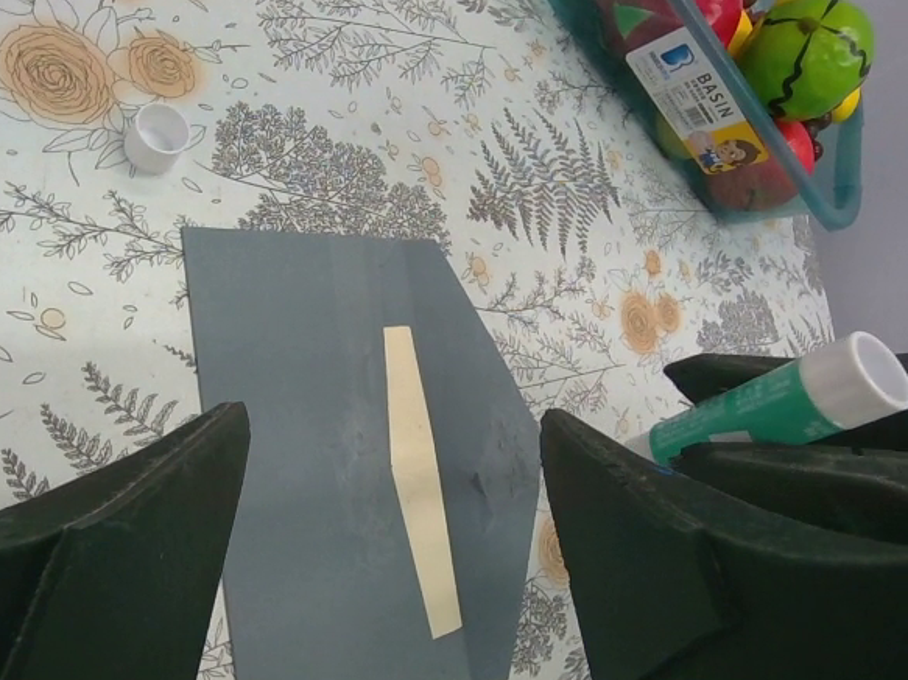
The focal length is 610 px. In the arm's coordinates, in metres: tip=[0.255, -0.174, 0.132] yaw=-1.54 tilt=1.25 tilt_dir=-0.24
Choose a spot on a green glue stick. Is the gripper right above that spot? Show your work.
Green glue stick: at (848, 385)
Spot straight below the gripper: (215, 457)
Gap right in the image ≈ 0.068 m
Gap up in the image ≈ 0.006 m
Image right, in the arm's axes = (cos(yaw), sin(yaw)) = (cos(-1.54), sin(-1.54)) = (0.031, -1.000)
Image up, in the arm's axes = (-sin(yaw), cos(yaw)) = (1.000, 0.031)
Move = gap right × image right + gap up × image up = 0.068 × (0.031, -1.000) + 0.006 × (1.000, 0.031) = (0.008, -0.068) m
Goal = tip + move = (0.255, -0.174) + (0.008, -0.068) = (0.263, -0.242) m
Distance to move = √(0.008² + (-0.068)²) = 0.068 m
Lined up (within 0.02 m)? 0.068 ≥ 0.02, so no
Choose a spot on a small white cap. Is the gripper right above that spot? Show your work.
Small white cap: at (158, 133)
Spot straight below the gripper: (215, 457)
Gap right in the image ≈ -0.040 m
Gap up in the image ≈ 0.116 m
Image right, in the arm's axes = (cos(yaw), sin(yaw)) = (cos(-1.54), sin(-1.54)) = (0.031, -1.000)
Image up, in the arm's axes = (-sin(yaw), cos(yaw)) = (1.000, 0.031)
Move = gap right × image right + gap up × image up = -0.040 × (0.031, -1.000) + 0.116 × (1.000, 0.031) = (0.115, 0.044) m
Goal = tip + move = (0.255, -0.174) + (0.115, 0.044) = (0.370, -0.130) m
Distance to move = √(0.115² + 0.044²) = 0.123 m
Lined up (within 0.02 m)? 0.123 ≥ 0.02, so no
